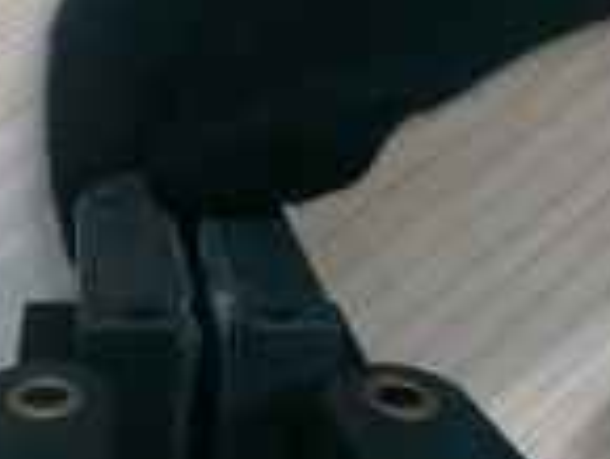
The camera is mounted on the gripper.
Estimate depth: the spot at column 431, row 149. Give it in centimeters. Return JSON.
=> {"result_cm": 14.3}
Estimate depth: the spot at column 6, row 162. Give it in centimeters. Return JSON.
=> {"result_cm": 13.0}
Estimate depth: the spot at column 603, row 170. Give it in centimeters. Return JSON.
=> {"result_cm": 15.2}
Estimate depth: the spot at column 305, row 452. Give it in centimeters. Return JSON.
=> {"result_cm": 7.8}
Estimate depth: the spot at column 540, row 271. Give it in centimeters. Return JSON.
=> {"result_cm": 14.1}
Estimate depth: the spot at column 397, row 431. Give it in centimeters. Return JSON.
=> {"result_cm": 7.1}
